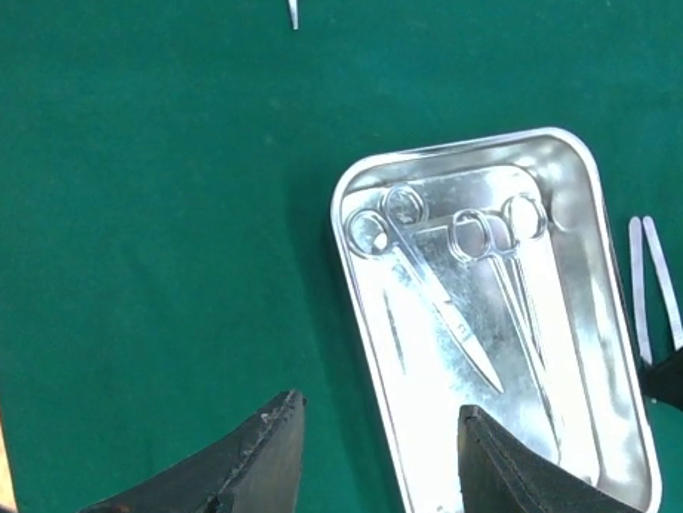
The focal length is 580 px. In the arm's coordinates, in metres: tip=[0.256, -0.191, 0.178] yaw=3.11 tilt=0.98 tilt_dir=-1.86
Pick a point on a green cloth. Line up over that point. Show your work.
Green cloth: pixel (150, 137)
Spot straight below the gripper: (269, 393)
Gap right in the picture ≈ -0.064 m
Gap up in the picture ≈ 0.125 m
Picture right, in the arm's axes = (cos(yaw), sin(yaw)) = (cos(3.11), sin(3.11)) = (-1.000, 0.032)
Picture up, in the arm's axes = (-sin(yaw), cos(yaw)) = (-0.032, -1.000)
Move = gap right × picture right + gap up × picture up = -0.064 × (-1.000, 0.032) + 0.125 × (-0.032, -1.000) = (0.060, -0.127) m
Goal = tip + move = (0.256, -0.191) + (0.060, -0.127) = (0.316, -0.318) m
Length of the move = √(0.060² + (-0.127)²) = 0.140 m
Already lined up (within 0.02 m)? 0.140 ≥ 0.02, so no
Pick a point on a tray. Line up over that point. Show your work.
Tray: pixel (476, 246)
Spot straight below the gripper: (269, 393)
Gap right in the picture ≈ 0.119 m
Gap up in the picture ≈ 0.089 m
Picture right, in the arm's axes = (cos(yaw), sin(yaw)) = (cos(3.11), sin(3.11)) = (-1.000, 0.032)
Picture up, in the arm's axes = (-sin(yaw), cos(yaw)) = (-0.032, -1.000)
Move = gap right × picture right + gap up × picture up = 0.119 × (-1.000, 0.032) + 0.089 × (-0.032, -1.000) = (-0.122, -0.085) m
Goal = tip + move = (0.256, -0.191) + (-0.122, -0.085) = (0.134, -0.276) m
Length of the move = √((-0.122)² + (-0.085)²) = 0.149 m
Already lined up (within 0.02 m)? 0.149 ≥ 0.02, so no
